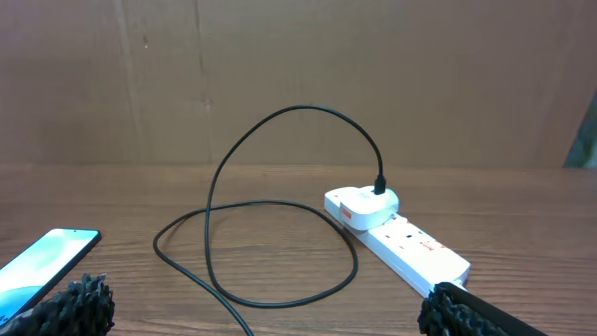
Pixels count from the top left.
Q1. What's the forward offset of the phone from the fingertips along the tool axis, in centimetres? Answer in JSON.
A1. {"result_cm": 18.6}

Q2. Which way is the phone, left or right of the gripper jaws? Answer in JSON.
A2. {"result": "left"}

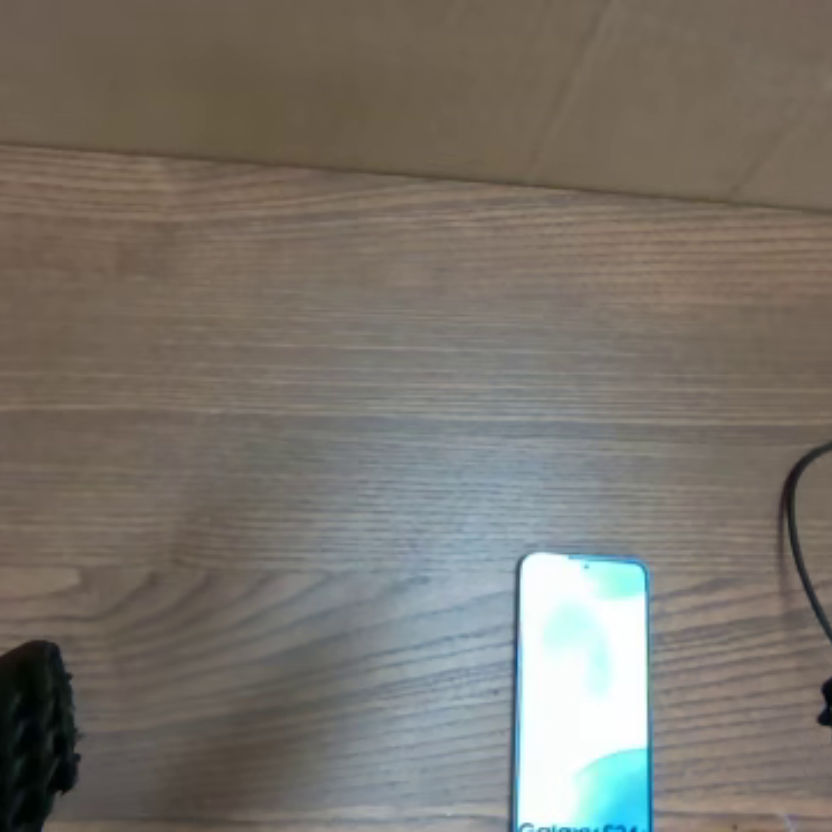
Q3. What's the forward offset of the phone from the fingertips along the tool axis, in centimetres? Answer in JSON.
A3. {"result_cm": 22.1}

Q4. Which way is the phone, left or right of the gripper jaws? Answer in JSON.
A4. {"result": "right"}

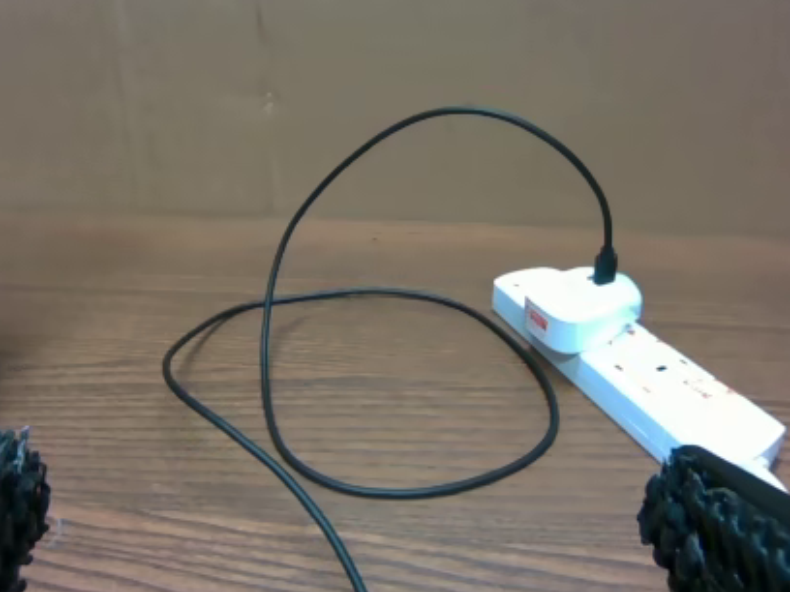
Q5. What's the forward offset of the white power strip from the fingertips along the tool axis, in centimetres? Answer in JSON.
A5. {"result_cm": 20.4}

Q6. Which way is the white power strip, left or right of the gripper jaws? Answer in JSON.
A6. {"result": "right"}

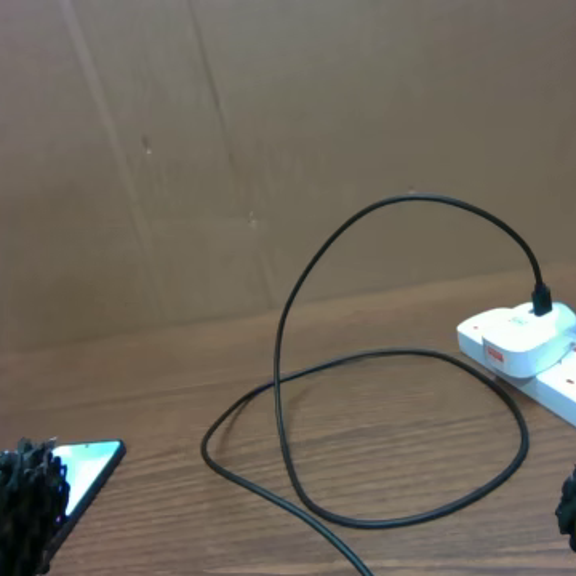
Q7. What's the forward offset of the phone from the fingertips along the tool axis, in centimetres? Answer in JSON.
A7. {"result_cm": 26.7}

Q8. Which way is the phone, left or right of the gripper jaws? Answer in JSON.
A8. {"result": "left"}

